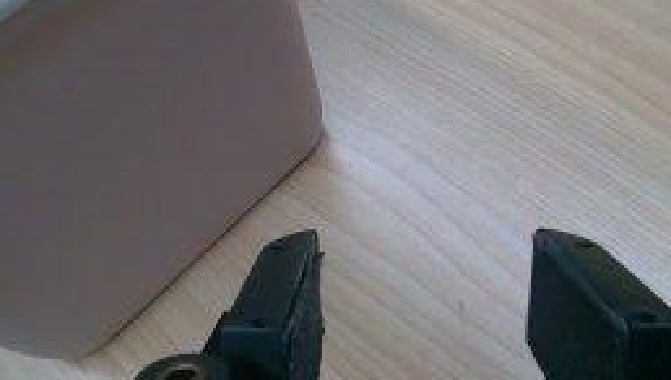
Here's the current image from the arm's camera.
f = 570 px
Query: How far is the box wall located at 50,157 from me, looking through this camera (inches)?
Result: 5.9 inches
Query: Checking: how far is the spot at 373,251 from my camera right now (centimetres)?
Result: 22.0 centimetres
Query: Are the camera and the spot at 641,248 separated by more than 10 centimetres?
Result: yes
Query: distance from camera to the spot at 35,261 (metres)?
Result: 0.167 metres
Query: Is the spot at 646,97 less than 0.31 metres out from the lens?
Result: yes
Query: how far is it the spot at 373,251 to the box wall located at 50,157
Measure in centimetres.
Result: 11.6 centimetres
